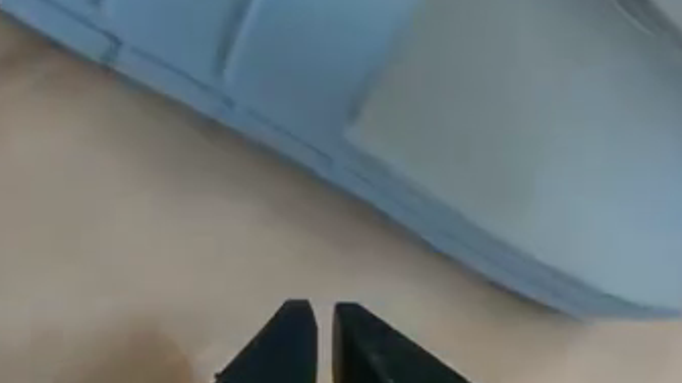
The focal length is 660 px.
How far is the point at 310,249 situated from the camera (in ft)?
0.564

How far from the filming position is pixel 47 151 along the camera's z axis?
0.136m

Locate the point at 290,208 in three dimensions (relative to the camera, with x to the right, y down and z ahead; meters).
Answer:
(-0.014, 0.005, 0.170)

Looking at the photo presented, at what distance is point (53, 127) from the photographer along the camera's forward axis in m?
0.137

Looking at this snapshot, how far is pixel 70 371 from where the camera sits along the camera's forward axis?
0.132m

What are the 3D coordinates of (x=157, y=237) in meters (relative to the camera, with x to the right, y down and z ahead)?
(-0.042, 0.011, 0.148)

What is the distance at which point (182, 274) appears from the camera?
0.491 feet

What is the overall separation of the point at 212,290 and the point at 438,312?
0.072 m

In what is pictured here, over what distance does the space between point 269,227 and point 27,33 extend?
0.236 ft

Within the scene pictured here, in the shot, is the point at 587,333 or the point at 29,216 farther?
the point at 587,333

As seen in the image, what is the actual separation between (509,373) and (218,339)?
0.323ft

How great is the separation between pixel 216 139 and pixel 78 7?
0.047 metres

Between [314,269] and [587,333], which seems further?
[587,333]

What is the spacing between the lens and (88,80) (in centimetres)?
14.4

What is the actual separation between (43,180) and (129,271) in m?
0.027

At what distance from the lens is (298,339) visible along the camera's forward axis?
3.45 inches

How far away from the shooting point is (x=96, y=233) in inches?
5.49

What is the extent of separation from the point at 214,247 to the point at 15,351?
0.165ft

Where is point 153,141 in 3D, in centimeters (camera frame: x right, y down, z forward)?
(-4.4, -1.2, 15.1)

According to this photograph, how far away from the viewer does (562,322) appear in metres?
0.224
